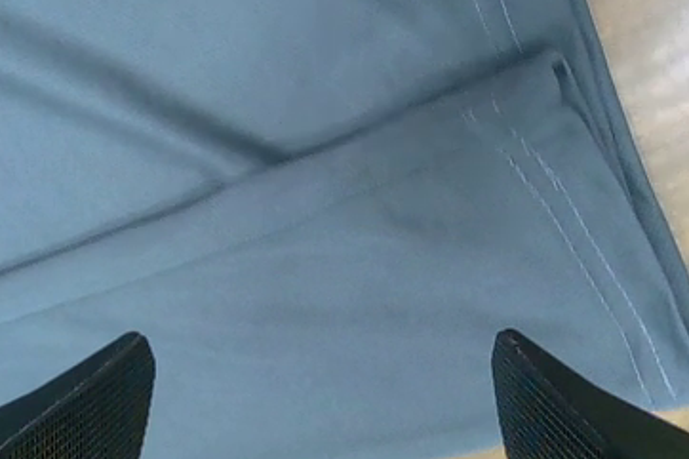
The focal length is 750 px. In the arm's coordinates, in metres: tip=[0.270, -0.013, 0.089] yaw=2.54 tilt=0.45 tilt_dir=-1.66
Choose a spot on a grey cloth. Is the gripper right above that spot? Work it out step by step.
Grey cloth: pixel (225, 73)
Spot straight below the gripper: (387, 195)
Gap right in the image ≈ -0.046 m
Gap up in the image ≈ 0.034 m
Image right, in the arm's axes = (cos(yaw), sin(yaw)) = (cos(2.54), sin(2.54)) = (-0.824, 0.566)
Image up, in the arm's axes = (-sin(yaw), cos(yaw)) = (-0.566, -0.824)
Move = gap right · image right + gap up · image up = -0.046 · (-0.824, 0.566) + 0.034 · (-0.566, -0.824) = (0.019, -0.054) m
Goal = tip + move = (0.270, -0.013) + (0.019, -0.054) = (0.289, -0.067) m
Length of the move = √(0.019² + (-0.054)²) = 0.057 m
Lined up (within 0.02 m)? 0.057 ≥ 0.02, so no
